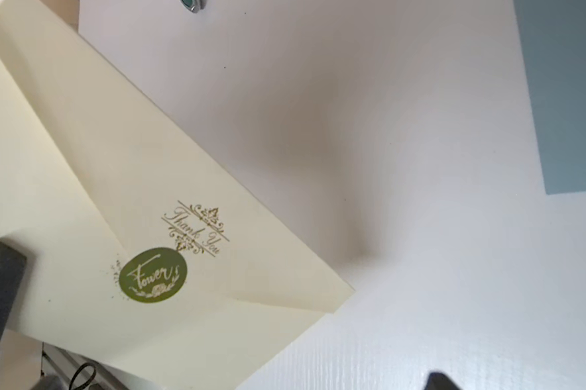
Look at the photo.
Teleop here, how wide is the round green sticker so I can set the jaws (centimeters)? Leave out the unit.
3.1
